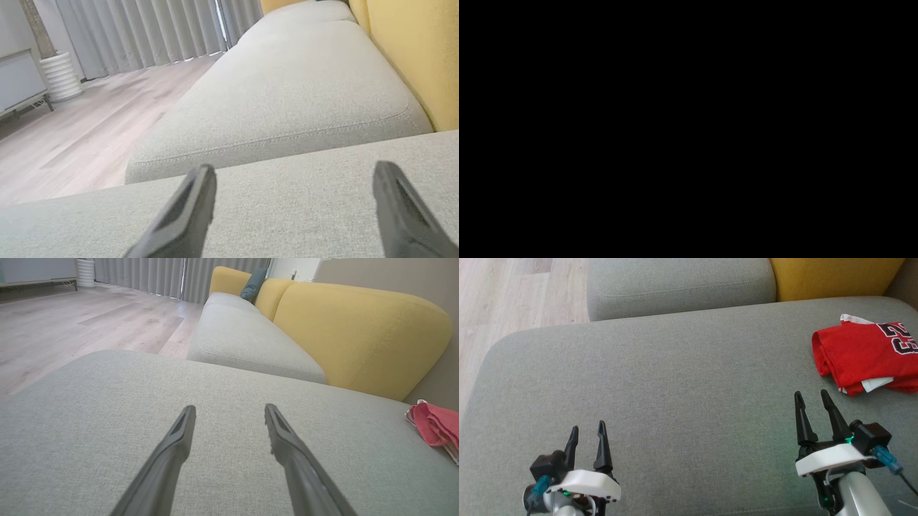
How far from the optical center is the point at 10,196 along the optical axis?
178.1 cm

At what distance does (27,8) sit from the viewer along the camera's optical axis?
3.514 meters

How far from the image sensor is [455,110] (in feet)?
1.829

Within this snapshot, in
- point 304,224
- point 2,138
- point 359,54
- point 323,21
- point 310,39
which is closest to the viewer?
point 304,224

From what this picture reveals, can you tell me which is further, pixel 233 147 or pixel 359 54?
pixel 359 54

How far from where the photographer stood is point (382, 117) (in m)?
0.625

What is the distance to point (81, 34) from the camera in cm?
413.3

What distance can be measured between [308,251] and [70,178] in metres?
1.668

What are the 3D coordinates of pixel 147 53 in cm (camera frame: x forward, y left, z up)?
(412.2, 80.0, 74.5)

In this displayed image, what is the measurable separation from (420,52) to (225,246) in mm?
537

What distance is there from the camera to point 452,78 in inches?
21.35

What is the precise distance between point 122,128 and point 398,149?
6.749 feet

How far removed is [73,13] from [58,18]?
0.137 m

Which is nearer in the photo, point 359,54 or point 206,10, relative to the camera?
point 359,54

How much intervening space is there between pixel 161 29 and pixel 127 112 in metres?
1.591

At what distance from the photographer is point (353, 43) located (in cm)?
106.0

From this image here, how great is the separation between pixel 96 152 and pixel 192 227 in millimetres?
2031

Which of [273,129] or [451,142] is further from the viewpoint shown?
[273,129]

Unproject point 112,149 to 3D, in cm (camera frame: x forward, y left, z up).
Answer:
(199.5, 55.4, -10.2)

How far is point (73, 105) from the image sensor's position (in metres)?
3.373

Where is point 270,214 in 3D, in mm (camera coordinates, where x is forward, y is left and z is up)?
(351, -38, -77)

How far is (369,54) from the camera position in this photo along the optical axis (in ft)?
3.088

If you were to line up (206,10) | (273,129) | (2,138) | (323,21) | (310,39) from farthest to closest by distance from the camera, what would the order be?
(206,10)
(2,138)
(323,21)
(310,39)
(273,129)
